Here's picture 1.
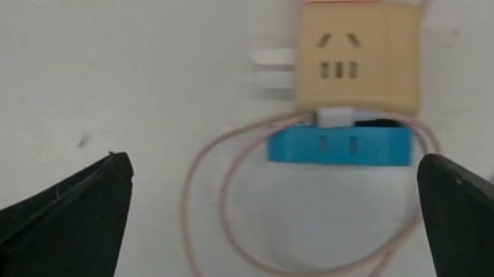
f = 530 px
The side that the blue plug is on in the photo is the right.
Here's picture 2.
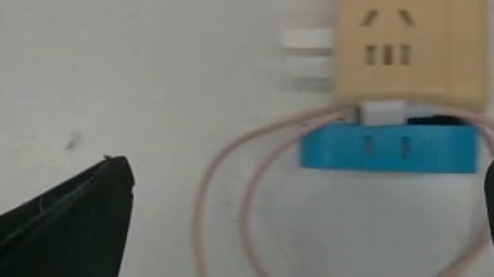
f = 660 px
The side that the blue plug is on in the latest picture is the right.
